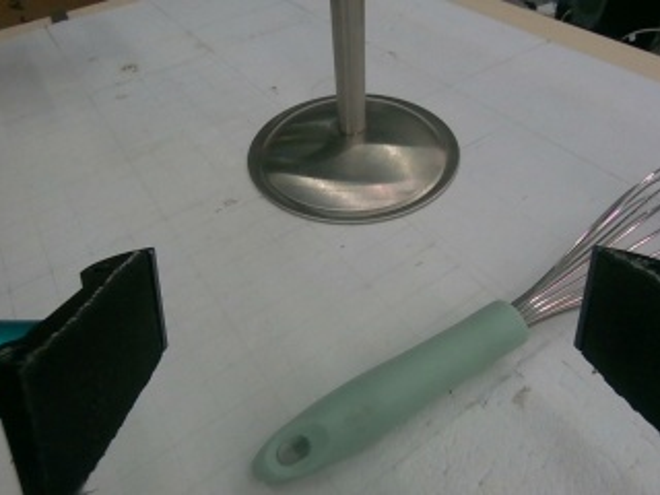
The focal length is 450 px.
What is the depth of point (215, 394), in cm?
20.4
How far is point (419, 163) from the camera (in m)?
0.296
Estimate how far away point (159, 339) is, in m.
0.087
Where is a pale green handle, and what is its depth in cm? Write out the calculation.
Position in the image: (384, 397)
Opposite edges: (372, 369), (403, 420)
Size in the image = √((403 − 372)² + (420 − 369)²) = 60 px
True size ≈ 2.3 cm
Depth = focal length × true size / size in the image = 450 × 2.3 / 60 = 17.2 cm
